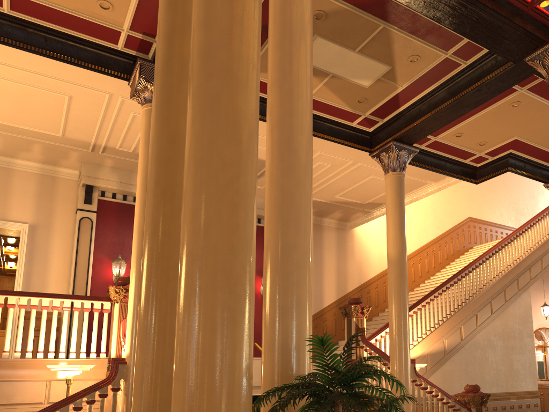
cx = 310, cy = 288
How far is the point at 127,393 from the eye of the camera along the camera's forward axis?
5.52m

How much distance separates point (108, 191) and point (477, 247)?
40.2ft

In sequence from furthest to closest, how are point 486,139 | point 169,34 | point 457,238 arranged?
point 457,238, point 486,139, point 169,34

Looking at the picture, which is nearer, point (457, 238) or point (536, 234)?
point (536, 234)

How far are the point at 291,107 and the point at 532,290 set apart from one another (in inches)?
654

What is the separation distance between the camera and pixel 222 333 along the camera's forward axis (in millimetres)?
1970

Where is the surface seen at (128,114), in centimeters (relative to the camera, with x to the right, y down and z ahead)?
(-321, -303, 809)

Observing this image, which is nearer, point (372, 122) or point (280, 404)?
point (280, 404)

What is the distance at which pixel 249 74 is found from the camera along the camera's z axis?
2.23 m

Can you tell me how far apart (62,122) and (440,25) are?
6.49 metres

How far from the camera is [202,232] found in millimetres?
2037

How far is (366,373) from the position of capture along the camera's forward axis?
231 cm

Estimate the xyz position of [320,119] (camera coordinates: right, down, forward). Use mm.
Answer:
(125, -2909, 8019)

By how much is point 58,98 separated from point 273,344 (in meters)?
6.92

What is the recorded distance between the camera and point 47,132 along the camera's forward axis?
8.64 m

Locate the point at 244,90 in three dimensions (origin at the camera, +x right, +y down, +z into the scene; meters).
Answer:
(-0.33, -0.94, 2.20)

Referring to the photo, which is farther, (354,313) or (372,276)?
(372,276)

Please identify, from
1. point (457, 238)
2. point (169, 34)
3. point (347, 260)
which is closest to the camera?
point (169, 34)

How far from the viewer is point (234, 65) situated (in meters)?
2.19

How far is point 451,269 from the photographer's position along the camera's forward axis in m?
15.3

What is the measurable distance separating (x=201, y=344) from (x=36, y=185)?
32.6 feet

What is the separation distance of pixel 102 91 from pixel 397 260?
5570mm

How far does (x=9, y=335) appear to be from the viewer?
6.09 m
